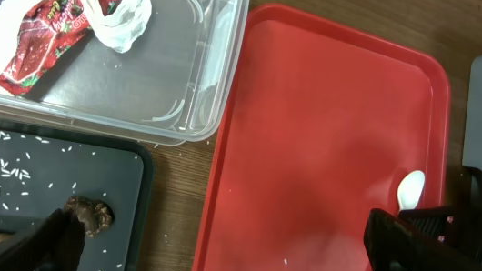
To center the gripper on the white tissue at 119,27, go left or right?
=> left
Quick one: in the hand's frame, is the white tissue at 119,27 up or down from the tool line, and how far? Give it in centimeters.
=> up by 2.8
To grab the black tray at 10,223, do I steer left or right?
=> left
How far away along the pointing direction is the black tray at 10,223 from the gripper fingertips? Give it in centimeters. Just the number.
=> 12.2
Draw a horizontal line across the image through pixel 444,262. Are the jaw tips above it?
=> yes
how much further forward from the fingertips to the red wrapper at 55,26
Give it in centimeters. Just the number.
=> 21.1
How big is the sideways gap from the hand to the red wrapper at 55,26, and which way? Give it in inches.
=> left by 6.2
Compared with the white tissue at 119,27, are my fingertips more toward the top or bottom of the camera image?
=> bottom
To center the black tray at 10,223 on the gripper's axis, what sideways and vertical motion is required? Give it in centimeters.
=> left by 19.0 and down by 12.5
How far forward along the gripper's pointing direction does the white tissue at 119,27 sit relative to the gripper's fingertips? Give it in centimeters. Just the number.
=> 21.8
